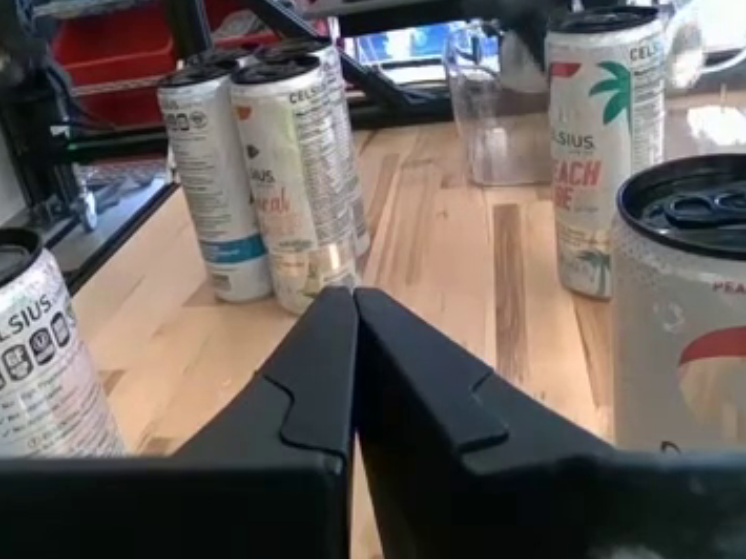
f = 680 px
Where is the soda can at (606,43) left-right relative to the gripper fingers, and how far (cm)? 14.2 centimetres right.
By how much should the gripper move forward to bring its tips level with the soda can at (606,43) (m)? 0.243 metres.
